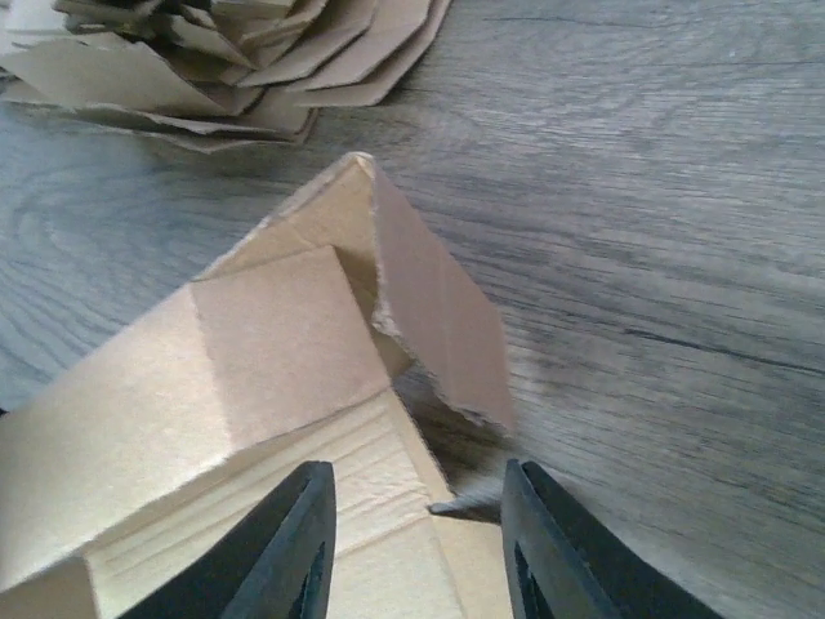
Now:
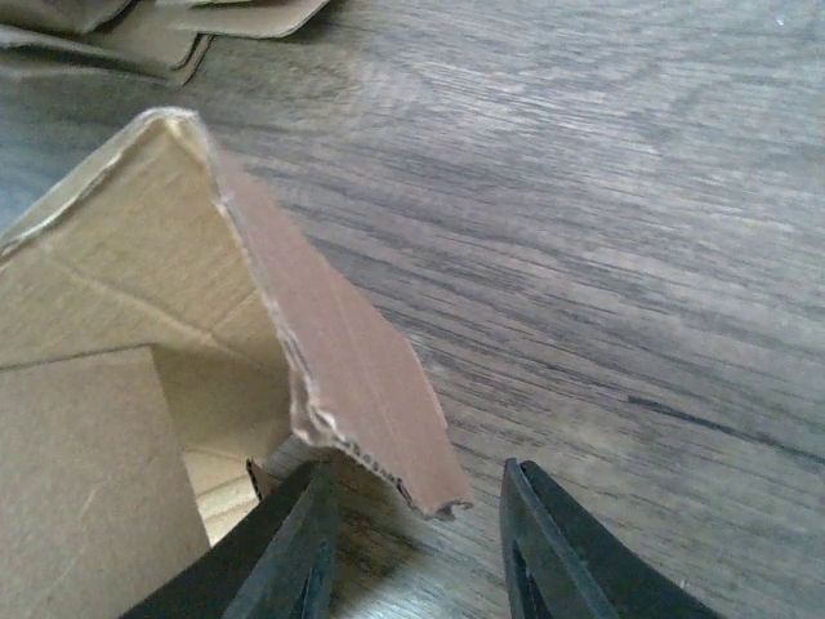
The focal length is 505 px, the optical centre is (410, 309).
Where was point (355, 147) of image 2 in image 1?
[426, 176]
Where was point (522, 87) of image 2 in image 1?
[544, 120]
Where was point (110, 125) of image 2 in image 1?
[251, 177]
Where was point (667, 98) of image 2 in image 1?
[649, 118]
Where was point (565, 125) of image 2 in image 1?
[575, 145]
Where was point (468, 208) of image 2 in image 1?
[508, 210]
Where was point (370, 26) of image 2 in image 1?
[433, 88]
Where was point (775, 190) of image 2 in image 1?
[729, 176]
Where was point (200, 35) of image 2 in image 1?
[312, 108]
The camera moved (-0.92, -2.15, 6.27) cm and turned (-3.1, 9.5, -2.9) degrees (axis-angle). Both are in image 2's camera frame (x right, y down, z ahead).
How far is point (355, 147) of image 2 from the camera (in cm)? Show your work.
Same point in image 1: (426, 176)
Lens distortion: small
Without the rotation = (426, 176) rotated by (3.1, -9.5, 2.9) degrees = (349, 144)
Parallax in x = 349 - 355 = -6 px, too small to triangulate
Depth: about 17.1 cm
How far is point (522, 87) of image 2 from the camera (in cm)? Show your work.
Same point in image 1: (544, 120)
Lens distortion: small
Without the rotation = (544, 120) rotated by (3.1, -9.5, 2.9) degrees = (469, 100)
Parallax in x = 469 - 522 = -53 px
Pixels from centre = 469 - 410 = 59 px
Depth = (focal length * move right - pixels from centre * move ahead) / parallax = (505 * (-0.92) - 59 * 6.27) / (-53) = (-464.6 - 369.93) / (-53) = -834.53 / (-53) = 15.7 cm
